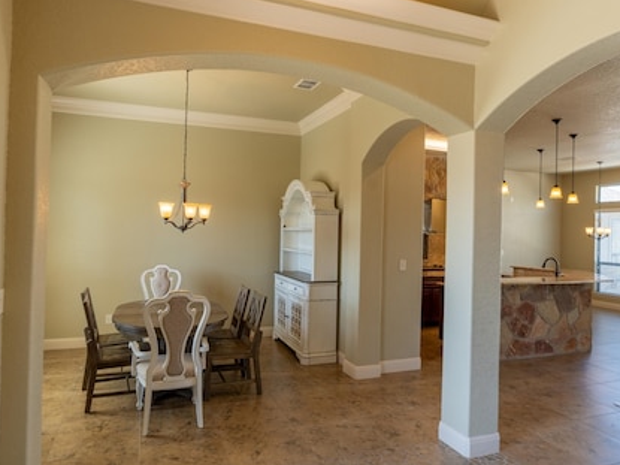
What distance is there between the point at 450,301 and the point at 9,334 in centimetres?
287

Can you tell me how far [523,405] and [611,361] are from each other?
2.52 m

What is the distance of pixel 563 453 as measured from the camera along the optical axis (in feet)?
10.4

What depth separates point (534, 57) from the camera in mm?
2619

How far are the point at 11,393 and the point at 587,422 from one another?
4342 millimetres

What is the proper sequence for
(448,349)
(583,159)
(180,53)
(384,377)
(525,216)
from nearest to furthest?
(180,53) < (448,349) < (384,377) < (583,159) < (525,216)

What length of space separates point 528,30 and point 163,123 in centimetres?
447

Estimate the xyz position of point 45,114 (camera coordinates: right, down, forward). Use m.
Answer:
(-1.45, -0.65, 2.15)

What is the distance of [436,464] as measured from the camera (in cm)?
298

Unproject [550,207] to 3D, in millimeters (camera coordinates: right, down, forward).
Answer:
(5930, -642, 10504)

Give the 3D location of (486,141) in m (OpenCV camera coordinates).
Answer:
(1.29, -0.67, 3.08)

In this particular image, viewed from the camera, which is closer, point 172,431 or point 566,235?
point 172,431

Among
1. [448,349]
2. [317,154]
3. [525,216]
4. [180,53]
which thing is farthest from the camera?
[525,216]

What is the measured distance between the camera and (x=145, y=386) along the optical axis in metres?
3.14

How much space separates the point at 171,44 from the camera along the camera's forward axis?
2.19 meters

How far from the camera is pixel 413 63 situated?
111 inches

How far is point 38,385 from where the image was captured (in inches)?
84.5

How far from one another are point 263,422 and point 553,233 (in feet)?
31.8

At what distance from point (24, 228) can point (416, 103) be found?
2541mm

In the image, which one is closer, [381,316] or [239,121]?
[381,316]

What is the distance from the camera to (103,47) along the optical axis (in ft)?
6.80

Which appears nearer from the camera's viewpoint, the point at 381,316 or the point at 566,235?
the point at 381,316

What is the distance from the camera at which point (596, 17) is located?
2254 mm
